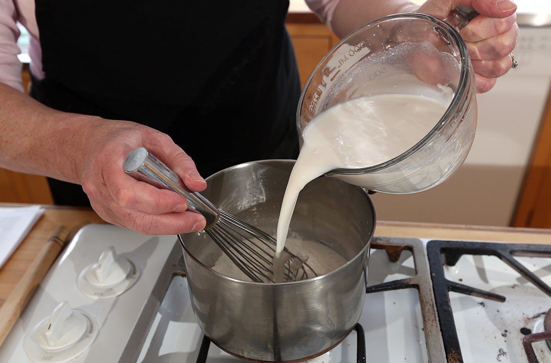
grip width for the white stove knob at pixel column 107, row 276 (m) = 0.06
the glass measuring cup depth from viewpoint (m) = 0.71
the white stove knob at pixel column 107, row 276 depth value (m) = 0.76
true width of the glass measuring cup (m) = 0.16
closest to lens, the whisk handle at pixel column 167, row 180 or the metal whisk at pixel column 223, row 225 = whisk handle
